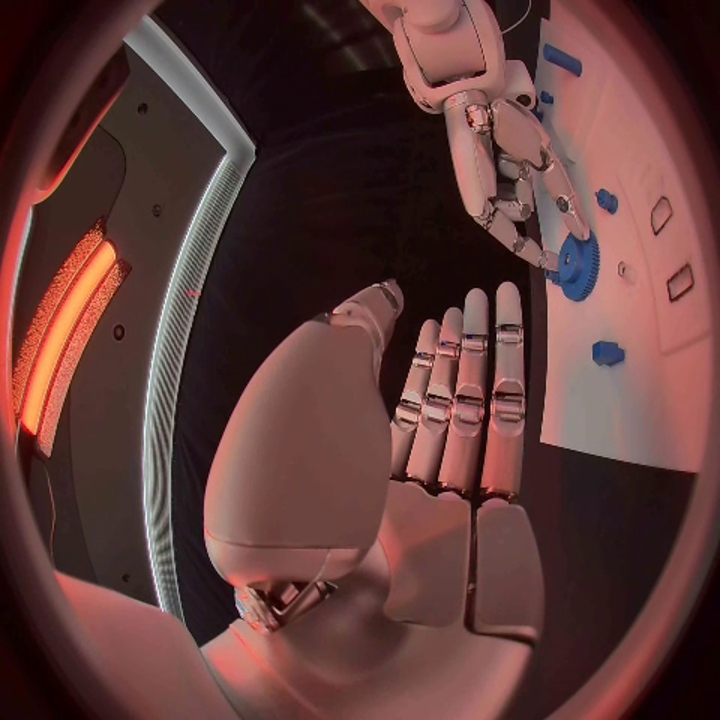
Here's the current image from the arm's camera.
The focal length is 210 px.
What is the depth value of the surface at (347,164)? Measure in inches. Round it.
The camera is 33 in from the surface at (347,164).

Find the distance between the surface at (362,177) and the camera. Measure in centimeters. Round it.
The surface at (362,177) sits about 80 cm away.

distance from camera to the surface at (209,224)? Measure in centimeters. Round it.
About 117 cm from the camera.

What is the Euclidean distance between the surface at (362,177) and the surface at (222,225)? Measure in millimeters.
Roughly 1200 mm in a straight line.

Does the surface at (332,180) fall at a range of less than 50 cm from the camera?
No

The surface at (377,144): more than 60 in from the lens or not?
No

